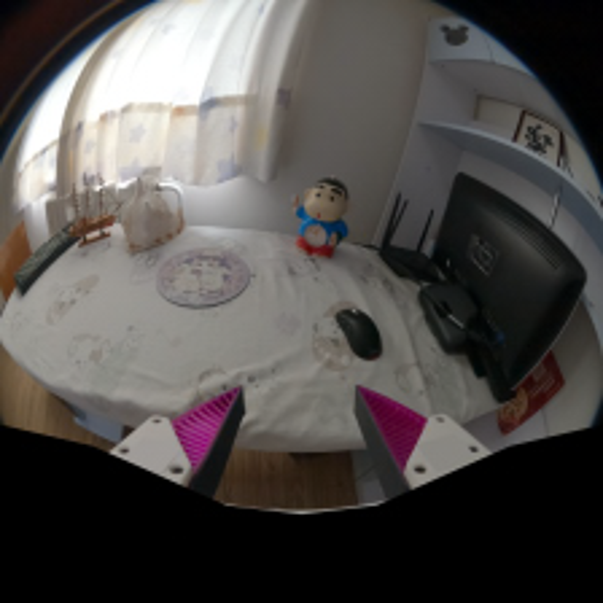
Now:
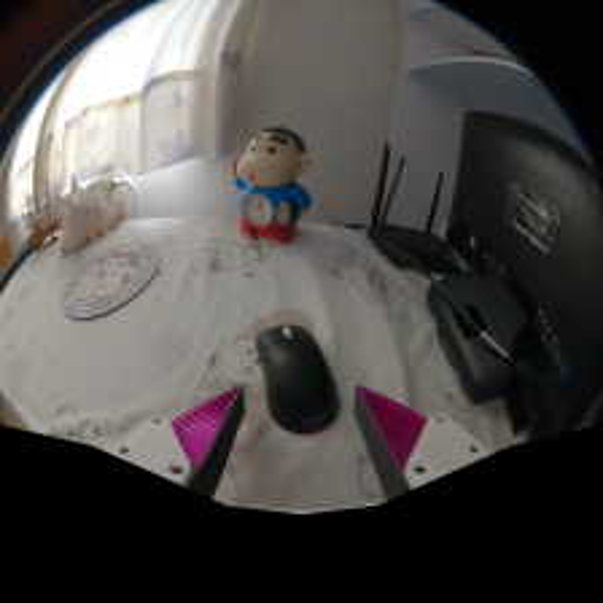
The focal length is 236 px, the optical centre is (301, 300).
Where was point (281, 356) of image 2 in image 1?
[354, 323]
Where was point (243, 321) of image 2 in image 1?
[323, 307]
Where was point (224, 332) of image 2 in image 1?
[316, 313]
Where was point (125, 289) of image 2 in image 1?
[231, 285]
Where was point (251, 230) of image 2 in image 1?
[307, 247]
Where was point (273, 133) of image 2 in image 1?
[332, 185]
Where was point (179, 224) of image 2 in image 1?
[244, 236]
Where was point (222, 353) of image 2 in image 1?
[319, 324]
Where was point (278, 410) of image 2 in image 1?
[357, 348]
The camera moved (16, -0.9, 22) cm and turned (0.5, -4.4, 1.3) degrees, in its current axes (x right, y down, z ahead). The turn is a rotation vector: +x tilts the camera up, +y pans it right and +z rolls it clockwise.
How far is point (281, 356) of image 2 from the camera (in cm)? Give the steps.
Same point in image 1: (354, 323)
Lens distortion: small
With the camera's turn undone = (354, 323) rotated by (-0.5, 4.4, -1.3) degrees = (374, 324)
Shift in x = 374 - 281 = 93 px
Pixels from centre = 374 - 301 = 73 px
Depth = (focal length * move right - pixels from centre * move ahead) / shift = (236 * 16 - 73 * 22) / 93 = (3776 - 1606) / 93 = 2170 / 93 = 23.3 cm
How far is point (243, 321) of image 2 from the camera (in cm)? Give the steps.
Same point in image 1: (323, 307)
Lens distortion: small
With the camera's turn undone = (323, 307) rotated by (-0.5, 4.4, -1.3) degrees = (342, 308)
Shift in x = 342 - 243 = 99 px
Pixels from centre = 342 - 301 = 41 px
Depth = (focal length * move right - pixels from centre * move ahead) / shift = (236 * 16 - 41 * 22) / 99 = (3776 - 902) / 99 = 2874 / 99 = 29.0 cm
